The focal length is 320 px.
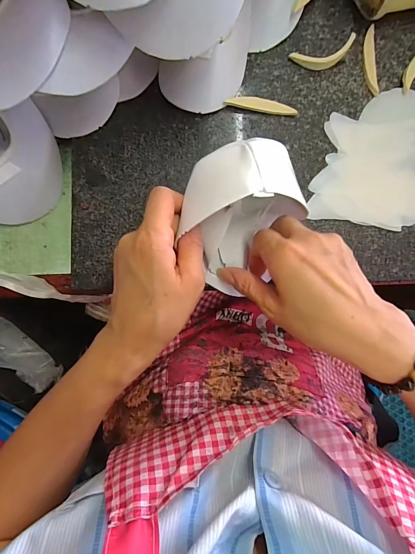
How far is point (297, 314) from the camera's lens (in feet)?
0.719

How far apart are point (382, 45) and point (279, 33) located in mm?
116

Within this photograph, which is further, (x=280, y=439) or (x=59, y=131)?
(x=59, y=131)

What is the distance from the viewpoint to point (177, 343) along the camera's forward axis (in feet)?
1.230

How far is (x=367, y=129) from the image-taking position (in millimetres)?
333

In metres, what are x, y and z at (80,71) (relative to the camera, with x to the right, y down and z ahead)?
(-0.097, -0.156, 0.243)

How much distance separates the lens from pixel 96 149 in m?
0.314

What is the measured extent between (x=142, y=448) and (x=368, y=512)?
5.88 inches

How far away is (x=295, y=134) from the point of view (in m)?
0.330

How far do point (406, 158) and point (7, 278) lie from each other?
0.424 m

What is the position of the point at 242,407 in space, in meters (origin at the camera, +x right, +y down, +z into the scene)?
(0.027, 0.100, 0.246)

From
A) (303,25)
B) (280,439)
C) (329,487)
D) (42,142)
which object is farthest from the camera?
(303,25)

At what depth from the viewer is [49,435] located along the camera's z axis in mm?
239

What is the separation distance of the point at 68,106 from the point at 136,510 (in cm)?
33.7

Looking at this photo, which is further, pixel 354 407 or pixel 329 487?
pixel 354 407

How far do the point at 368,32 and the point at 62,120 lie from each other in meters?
0.334

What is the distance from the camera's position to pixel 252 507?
18.9 centimetres

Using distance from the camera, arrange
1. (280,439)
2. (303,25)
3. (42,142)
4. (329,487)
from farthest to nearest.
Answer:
1. (303,25)
2. (42,142)
3. (280,439)
4. (329,487)

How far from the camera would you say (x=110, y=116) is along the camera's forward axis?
0.315m

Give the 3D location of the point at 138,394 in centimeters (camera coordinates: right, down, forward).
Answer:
(-7.4, 12.7, 34.5)

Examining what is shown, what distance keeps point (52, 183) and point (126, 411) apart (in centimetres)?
25.0

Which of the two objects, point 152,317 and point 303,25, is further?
point 303,25

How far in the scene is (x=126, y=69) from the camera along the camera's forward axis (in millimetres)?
310
